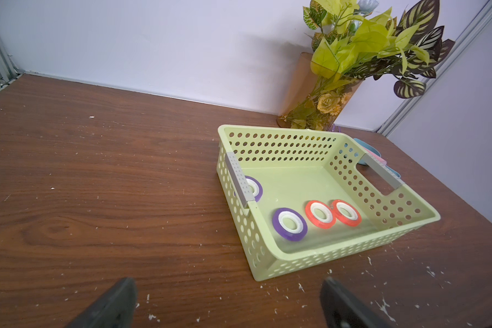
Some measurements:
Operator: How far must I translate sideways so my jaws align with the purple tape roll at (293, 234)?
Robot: right 0.096 m
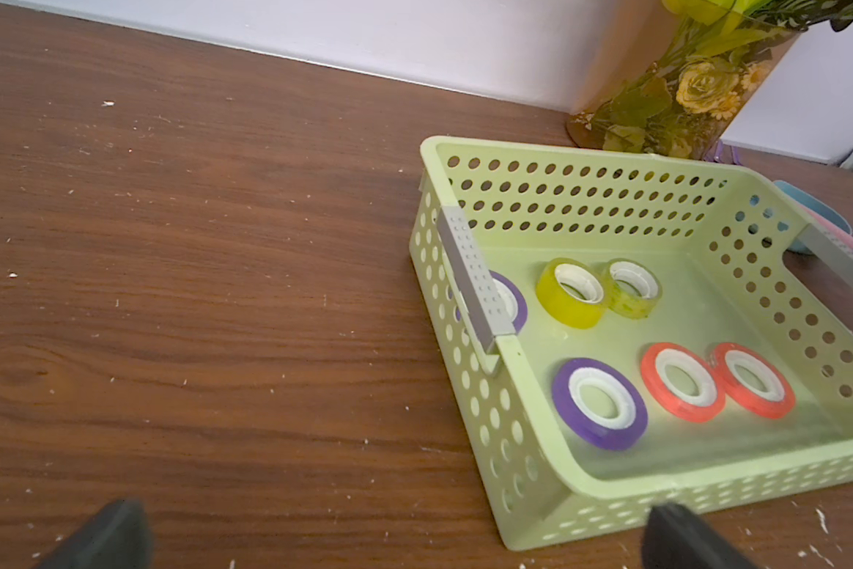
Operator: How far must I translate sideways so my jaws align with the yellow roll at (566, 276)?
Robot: right 0.125 m
